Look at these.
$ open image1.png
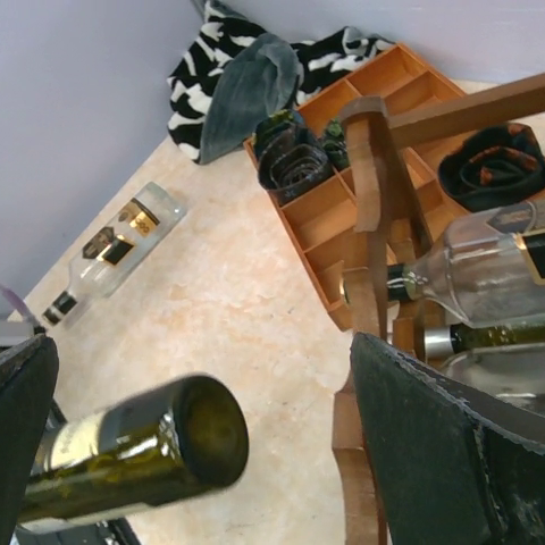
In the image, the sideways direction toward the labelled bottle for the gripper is left.
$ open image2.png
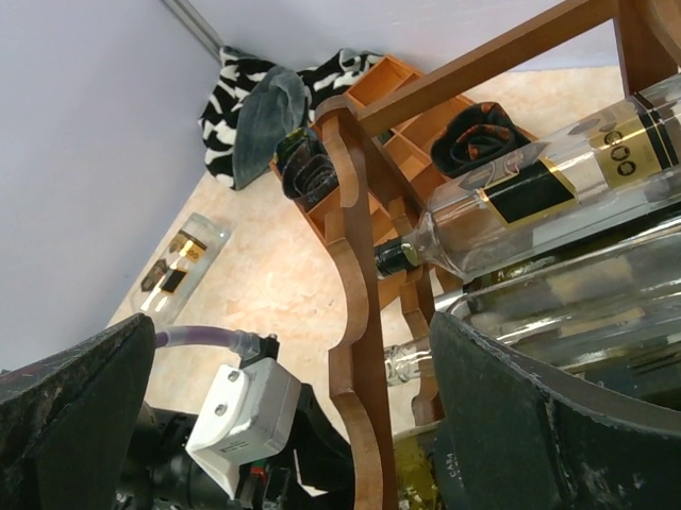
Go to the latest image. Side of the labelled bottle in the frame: right.
